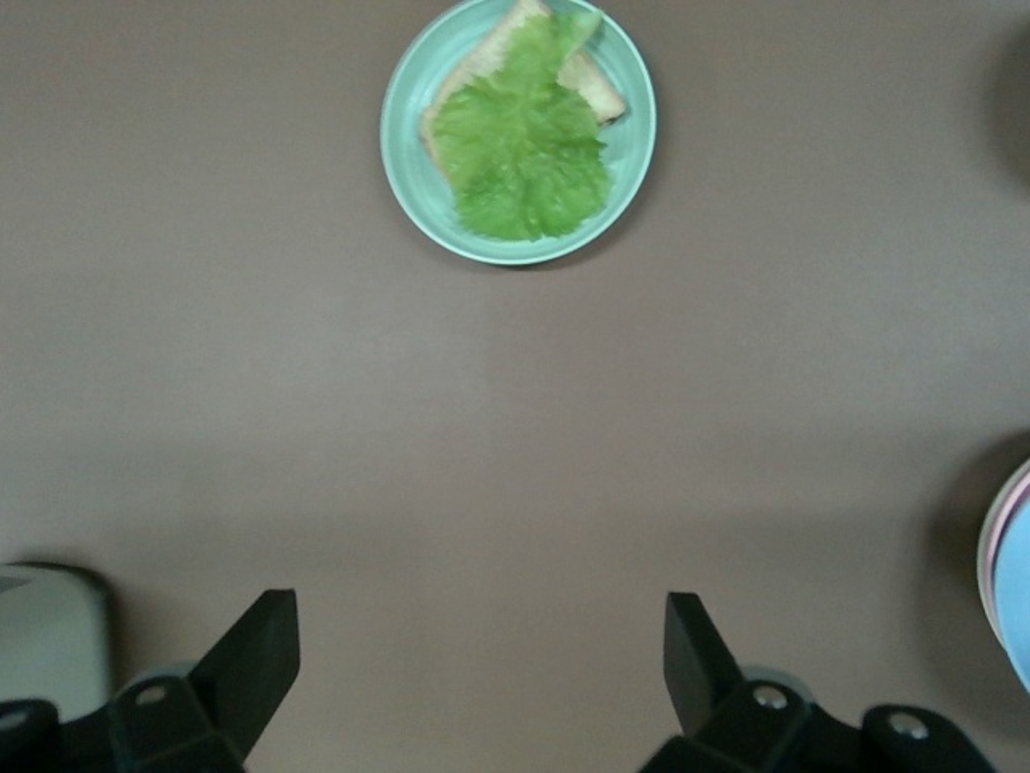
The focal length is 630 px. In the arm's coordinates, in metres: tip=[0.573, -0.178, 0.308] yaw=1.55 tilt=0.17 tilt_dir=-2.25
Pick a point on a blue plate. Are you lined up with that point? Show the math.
Blue plate: at (453, 36)
Going straight down, the gripper lands at: (563, 482)
Offset right in the image ≈ -0.071 m
Offset up in the image ≈ 0.330 m
Image right, in the arm's axes = (cos(yaw), sin(yaw)) = (cos(1.55), sin(1.55)) = (0.021, 1.000)
Image up, in the arm's axes = (-sin(yaw), cos(yaw)) = (-1.000, 0.021)
Move = offset right × image right + offset up × image up = -0.071 × (0.021, 1.000) + 0.330 × (-1.000, 0.021) = (-0.331, -0.064) m
Goal = tip + move = (0.573, -0.178) + (-0.331, -0.064) = (0.242, -0.242) m
Distance to move = √((-0.331)² + (-0.064)²) = 0.337 m
Lined up (within 0.02 m)? 0.337 ≥ 0.02, so no
